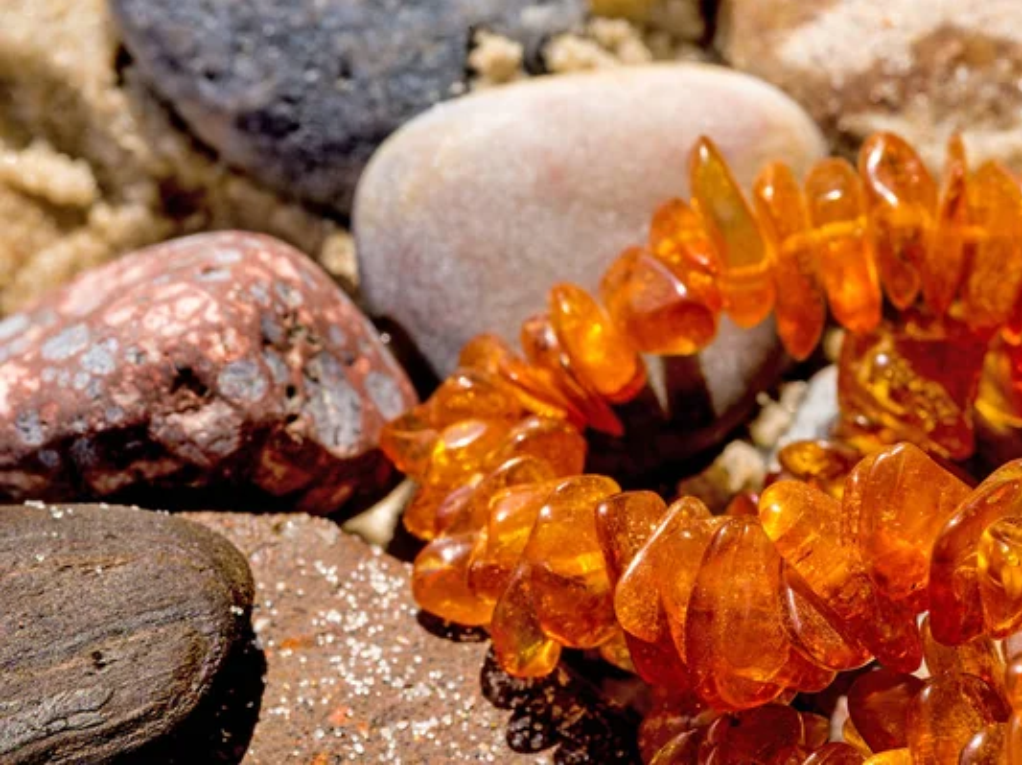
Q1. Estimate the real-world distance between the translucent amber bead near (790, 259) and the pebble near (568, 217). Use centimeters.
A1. 1.8cm.

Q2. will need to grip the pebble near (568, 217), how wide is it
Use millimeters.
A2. 33mm.

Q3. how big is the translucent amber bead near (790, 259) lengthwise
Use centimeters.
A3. 1.3cm.

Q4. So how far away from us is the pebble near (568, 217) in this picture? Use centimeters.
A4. 13.8cm.

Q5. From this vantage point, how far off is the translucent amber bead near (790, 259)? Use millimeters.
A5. 129mm.

